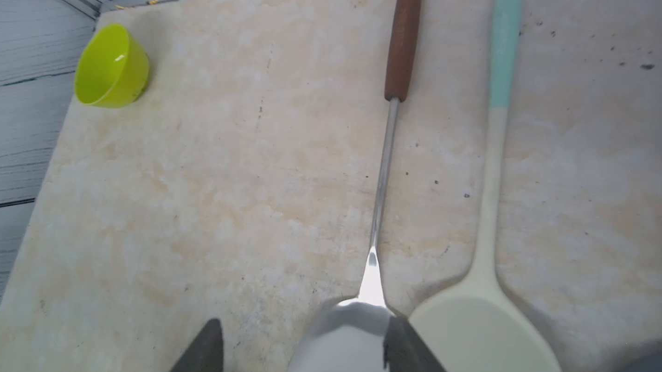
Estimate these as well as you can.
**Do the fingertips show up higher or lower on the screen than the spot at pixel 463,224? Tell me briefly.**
The fingertips are lower in the picture.

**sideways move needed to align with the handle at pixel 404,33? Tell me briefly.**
Just about 8.0 cm right.

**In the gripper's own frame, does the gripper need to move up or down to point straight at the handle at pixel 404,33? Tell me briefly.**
The gripper should go up.

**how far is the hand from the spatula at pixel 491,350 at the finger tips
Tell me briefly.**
About 17.2 cm from the spatula at pixel 491,350.

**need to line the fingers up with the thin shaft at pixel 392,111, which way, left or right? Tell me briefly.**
The thin shaft at pixel 392,111? right.

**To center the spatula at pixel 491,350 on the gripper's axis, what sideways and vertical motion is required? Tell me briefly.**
Go 11.7 cm right and 11.0 cm down.

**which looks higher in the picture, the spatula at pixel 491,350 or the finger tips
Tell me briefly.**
In the picture, the finger tips appear higher than the spatula at pixel 491,350.

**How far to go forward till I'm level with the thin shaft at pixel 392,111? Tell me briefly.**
Approximately 19.0 cm.

